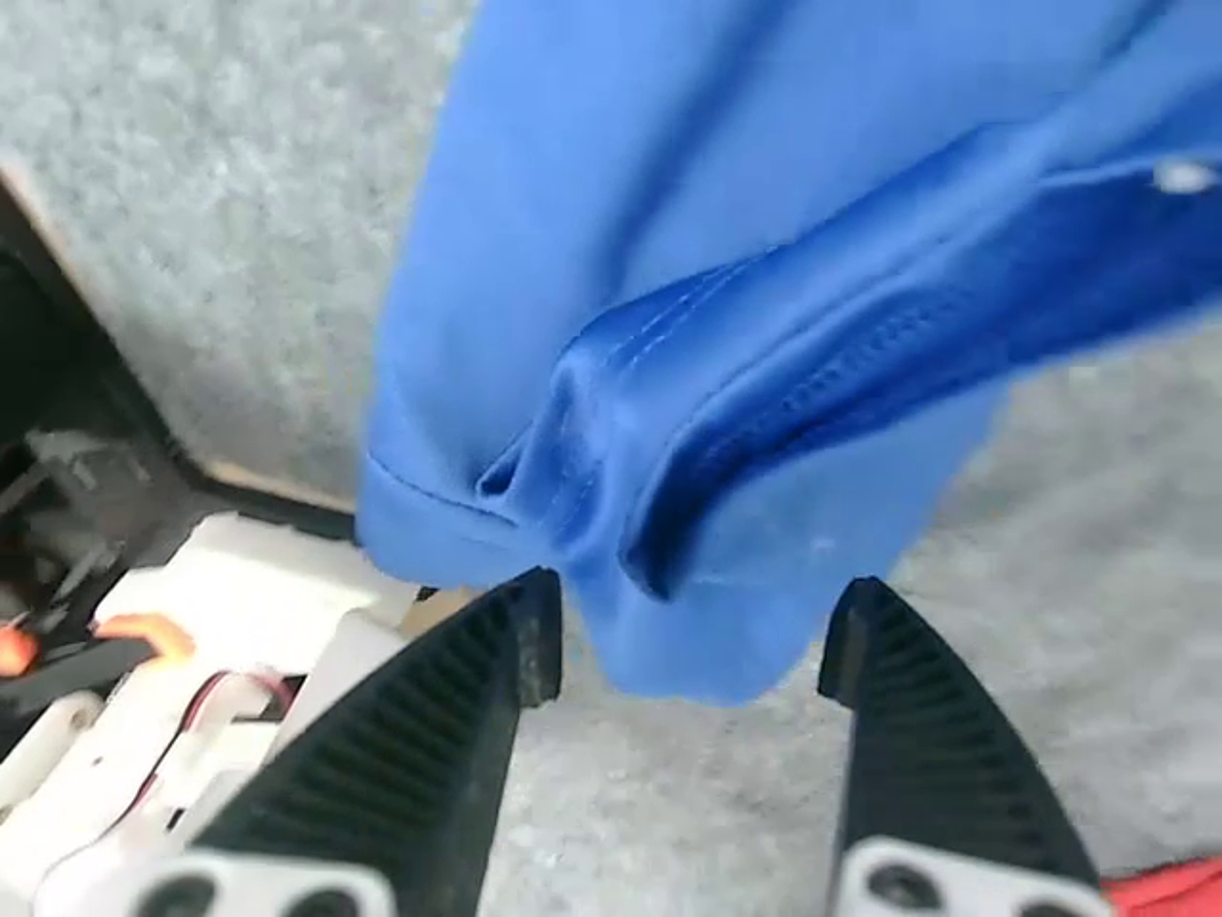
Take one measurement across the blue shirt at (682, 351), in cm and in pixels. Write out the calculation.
Actual size ≈ 12.4 cm
Edges: (379, 351), (1070, 351)
Size in pixels = 1070 - 379 = 691 px
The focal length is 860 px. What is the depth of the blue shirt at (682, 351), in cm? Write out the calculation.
Distance = focal length · actual size / size in pixels = 860 · 12.4 / 691 = 15.4 cm
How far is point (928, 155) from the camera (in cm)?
14.6
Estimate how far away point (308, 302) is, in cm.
18.5
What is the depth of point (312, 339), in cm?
19.0
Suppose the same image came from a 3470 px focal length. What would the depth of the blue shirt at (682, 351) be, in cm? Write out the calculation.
Distance = focal length · actual size / size in pixels = 3470 · 12.4 / 691 = 62.3 cm
